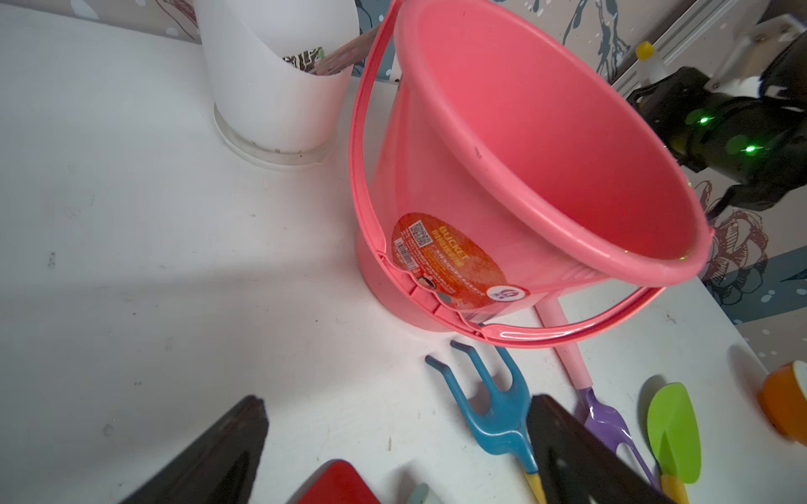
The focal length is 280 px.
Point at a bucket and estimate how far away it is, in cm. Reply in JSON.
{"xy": [528, 196], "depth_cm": 10.6}
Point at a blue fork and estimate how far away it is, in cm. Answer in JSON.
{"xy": [497, 427], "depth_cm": 22.4}
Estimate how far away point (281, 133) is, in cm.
24.5
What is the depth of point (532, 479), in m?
0.222
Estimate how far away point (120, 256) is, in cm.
20.0
